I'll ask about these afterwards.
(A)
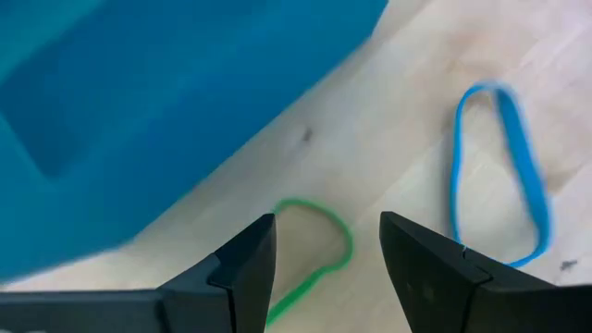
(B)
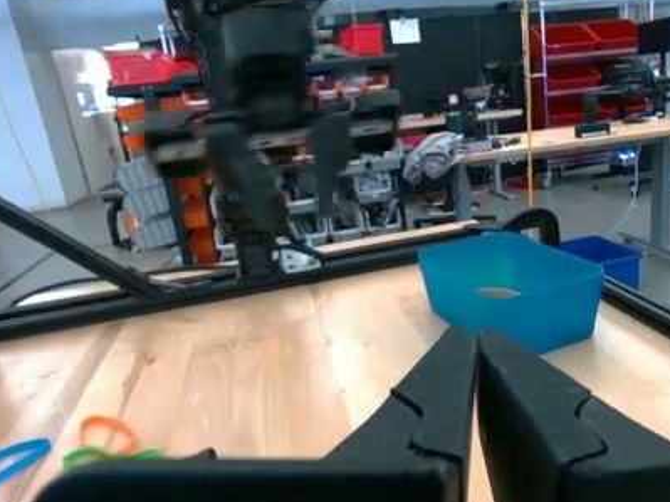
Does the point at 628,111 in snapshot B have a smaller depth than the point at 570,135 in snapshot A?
No.
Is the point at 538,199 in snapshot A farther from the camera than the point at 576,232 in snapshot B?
No.
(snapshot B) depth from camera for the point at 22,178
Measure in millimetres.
About 5176 mm.
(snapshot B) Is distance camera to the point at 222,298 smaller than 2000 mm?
Yes.
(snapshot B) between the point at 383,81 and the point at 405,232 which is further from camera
The point at 383,81.
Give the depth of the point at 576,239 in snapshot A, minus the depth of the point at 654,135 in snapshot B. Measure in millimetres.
-2244 mm.
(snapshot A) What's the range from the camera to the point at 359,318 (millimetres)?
About 115 mm.
